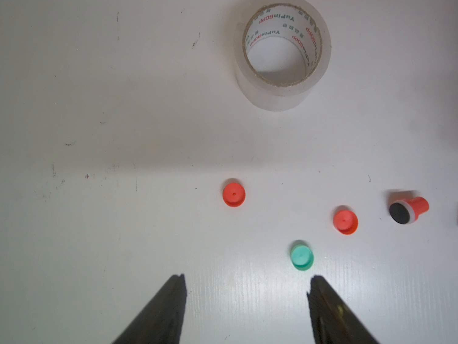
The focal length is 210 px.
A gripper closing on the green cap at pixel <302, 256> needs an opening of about 26 mm.
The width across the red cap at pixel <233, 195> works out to 26 mm.
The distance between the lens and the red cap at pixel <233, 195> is 238 mm.
